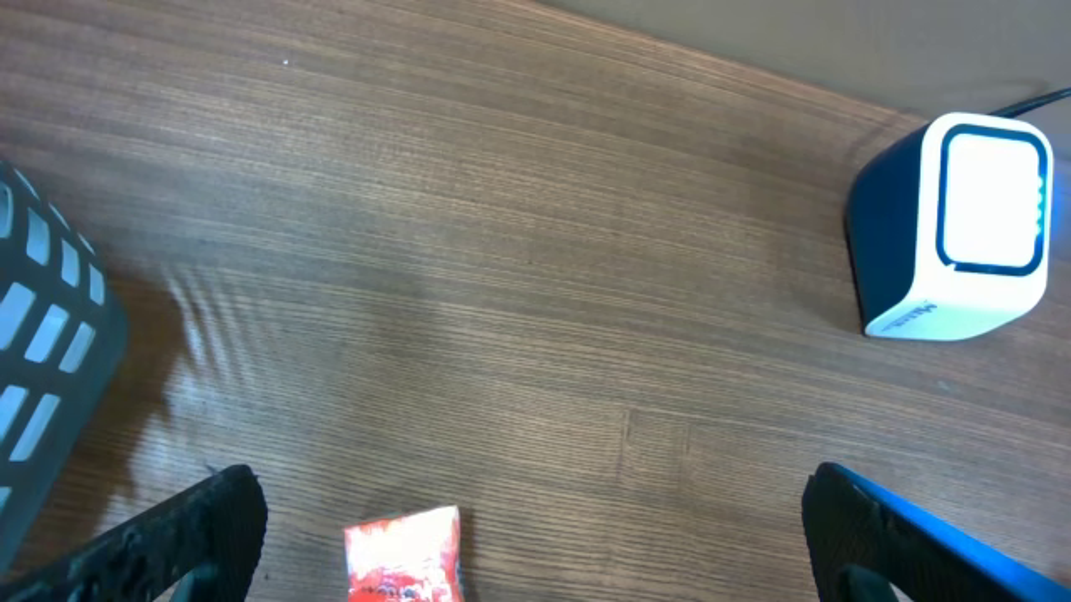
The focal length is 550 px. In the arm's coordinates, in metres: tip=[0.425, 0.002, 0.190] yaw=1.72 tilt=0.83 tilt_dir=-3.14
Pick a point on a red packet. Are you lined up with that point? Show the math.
Red packet: at (399, 549)
Where the gripper would land if it went straight down: (469, 501)
Offset right in the picture ≈ -0.033 m
Offset up in the picture ≈ -0.021 m
Picture right, in the arm's axes = (cos(yaw), sin(yaw)) = (cos(1.72), sin(1.72)) = (-0.149, 0.989)
Picture up, in the arm's axes = (-sin(yaw), cos(yaw)) = (-0.989, -0.149)
Move = offset right × picture right + offset up × picture up = -0.033 × (-0.149, 0.989) + (-0.021) × (-0.989, -0.149) = (0.026, -0.030) m
Goal = tip + move = (0.425, 0.002) + (0.026, -0.030) = (0.451, -0.028) m
Length of the move = √(0.026² + (-0.030)²) = 0.040 m
Lined up (within 0.02 m)? 0.040 ≥ 0.02, so no
